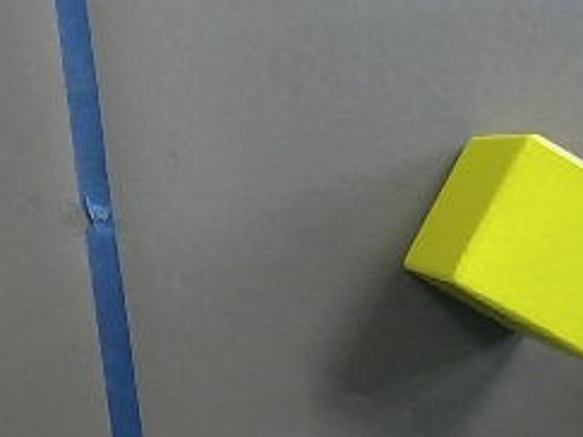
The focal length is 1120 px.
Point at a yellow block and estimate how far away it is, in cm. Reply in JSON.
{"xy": [533, 236], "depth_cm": 31.5}
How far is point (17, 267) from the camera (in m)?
0.35
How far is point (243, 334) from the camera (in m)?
0.36
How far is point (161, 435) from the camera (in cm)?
36.2
